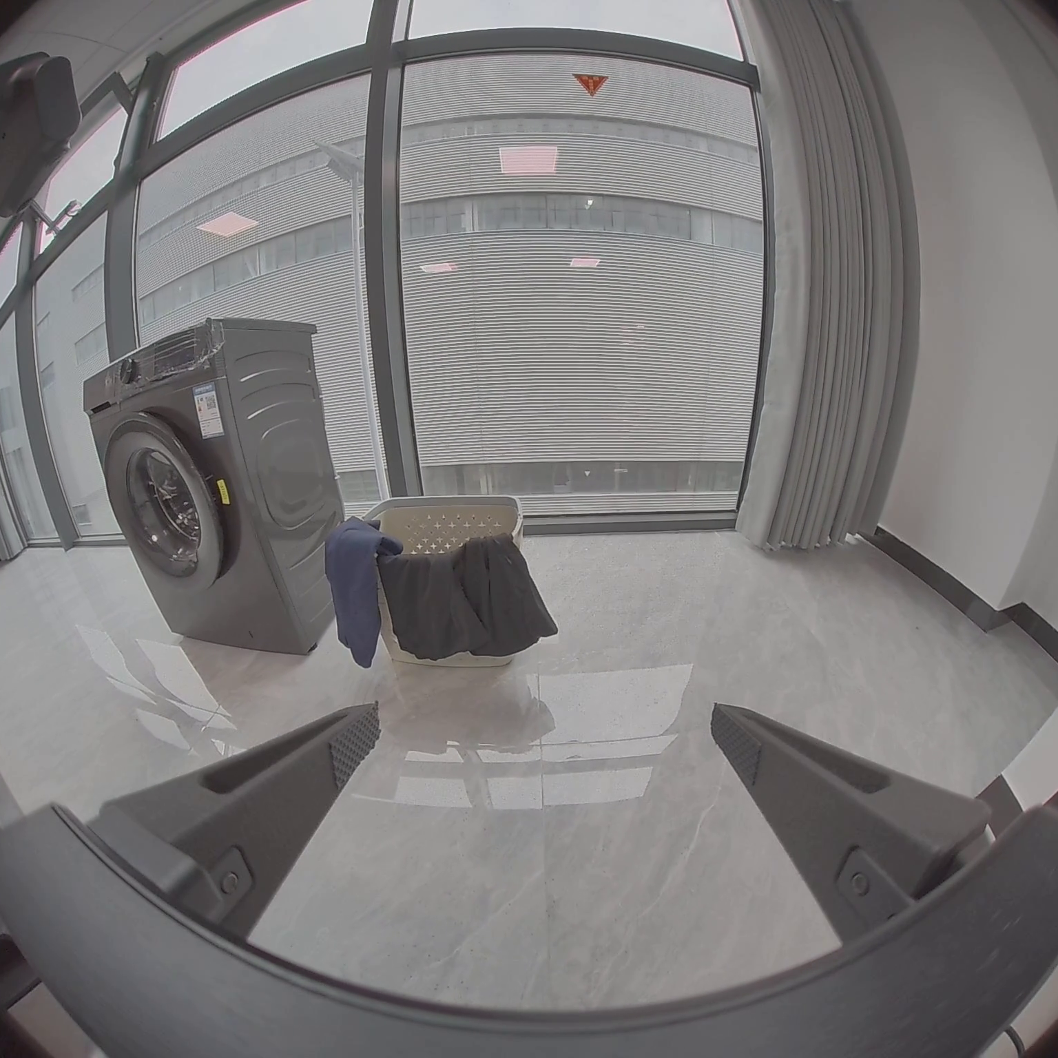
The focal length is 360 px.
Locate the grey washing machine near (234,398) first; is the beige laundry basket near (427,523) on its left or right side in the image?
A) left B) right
B
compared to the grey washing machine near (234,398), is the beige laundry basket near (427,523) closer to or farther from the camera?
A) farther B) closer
A
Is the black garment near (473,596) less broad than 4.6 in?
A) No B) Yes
A
